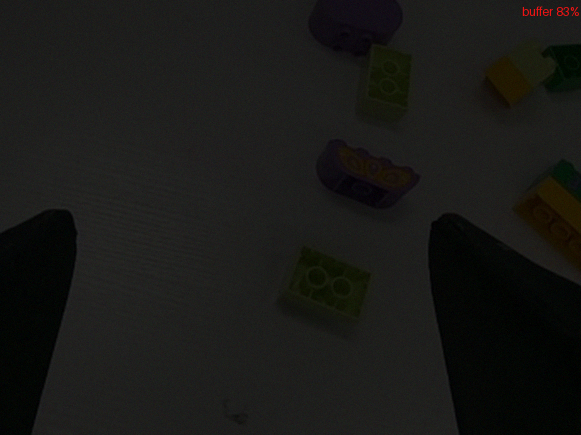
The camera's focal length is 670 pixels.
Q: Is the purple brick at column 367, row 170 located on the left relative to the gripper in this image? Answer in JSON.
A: {"result": false}
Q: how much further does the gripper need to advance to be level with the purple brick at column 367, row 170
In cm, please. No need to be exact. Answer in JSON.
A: {"result_cm": 17}
